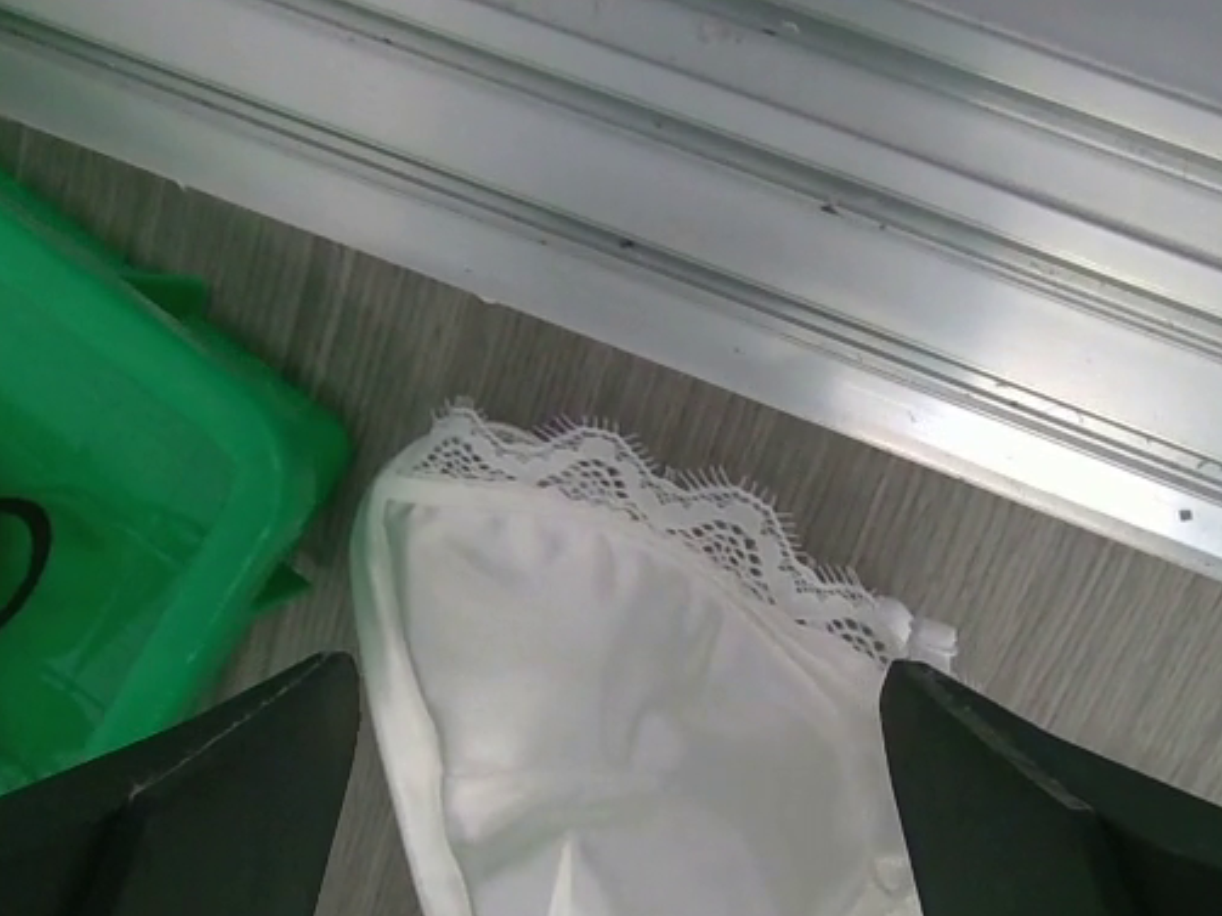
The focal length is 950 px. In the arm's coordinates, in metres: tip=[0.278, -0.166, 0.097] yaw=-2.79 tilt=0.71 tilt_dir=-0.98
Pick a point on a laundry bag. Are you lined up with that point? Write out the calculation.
Laundry bag: at (625, 688)
Going straight down, the gripper lands at: (674, 597)
Error right in the image ≈ -0.011 m
Error up in the image ≈ -0.022 m
Image right, in the arm's axes = (cos(yaw), sin(yaw)) = (cos(-2.79), sin(-2.79)) = (-0.939, -0.344)
Image up, in the arm's axes = (-sin(yaw), cos(yaw)) = (0.344, -0.939)
Move = error right * image right + error up * image up = -0.011 * (-0.939, -0.344) + (-0.022) * (0.344, -0.939) = (0.003, 0.024) m
New position = tip + move = (0.278, -0.166) + (0.003, 0.024) = (0.281, -0.142) m
Length of the move = sqrt(0.003^2 + 0.024^2) = 0.024 m
Lined up (within 0.02 m)? 0.024 >= 0.02, so no
